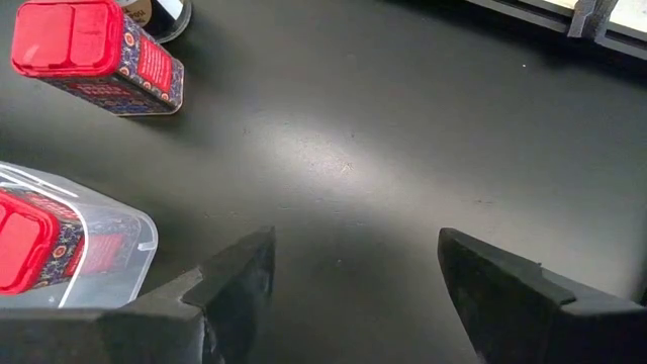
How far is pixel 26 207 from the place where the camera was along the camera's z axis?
0.181 meters

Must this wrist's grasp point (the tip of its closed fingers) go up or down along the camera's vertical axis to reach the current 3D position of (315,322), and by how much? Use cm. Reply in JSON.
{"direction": "down", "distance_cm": 8.4}

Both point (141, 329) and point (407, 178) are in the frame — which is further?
point (407, 178)

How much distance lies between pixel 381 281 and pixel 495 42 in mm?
207

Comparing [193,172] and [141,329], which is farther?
[193,172]

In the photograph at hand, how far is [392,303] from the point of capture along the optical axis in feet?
0.787

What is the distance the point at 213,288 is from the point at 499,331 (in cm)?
6.4

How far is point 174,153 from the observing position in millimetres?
267

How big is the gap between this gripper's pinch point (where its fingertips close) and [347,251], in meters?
0.142

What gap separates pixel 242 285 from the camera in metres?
0.077

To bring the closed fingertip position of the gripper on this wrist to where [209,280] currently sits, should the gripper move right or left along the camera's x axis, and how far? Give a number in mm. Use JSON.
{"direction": "left", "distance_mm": 34}

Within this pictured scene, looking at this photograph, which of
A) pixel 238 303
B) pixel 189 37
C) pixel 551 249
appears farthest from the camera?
pixel 189 37

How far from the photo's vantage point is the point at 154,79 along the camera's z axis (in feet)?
0.762

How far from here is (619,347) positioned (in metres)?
0.048

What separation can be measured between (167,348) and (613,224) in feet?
0.976

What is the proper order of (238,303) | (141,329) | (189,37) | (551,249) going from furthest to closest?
(189,37)
(551,249)
(238,303)
(141,329)

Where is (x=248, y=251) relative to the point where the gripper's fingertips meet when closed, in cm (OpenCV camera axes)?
(-3.0, -0.1, -2.4)

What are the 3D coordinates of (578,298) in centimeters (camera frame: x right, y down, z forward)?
(4.7, 2.1, 6.0)

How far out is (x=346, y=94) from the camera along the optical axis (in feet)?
0.859

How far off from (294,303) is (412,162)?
0.458ft

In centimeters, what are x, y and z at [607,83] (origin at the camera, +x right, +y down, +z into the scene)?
(21.5, -7.6, 24.7)

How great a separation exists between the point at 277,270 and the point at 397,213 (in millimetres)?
101

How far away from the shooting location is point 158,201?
0.263m

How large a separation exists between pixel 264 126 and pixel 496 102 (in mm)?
183

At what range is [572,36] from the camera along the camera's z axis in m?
0.229

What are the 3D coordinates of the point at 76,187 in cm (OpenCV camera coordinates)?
(-19.2, 0.3, 25.1)

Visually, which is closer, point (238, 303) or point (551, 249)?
point (238, 303)
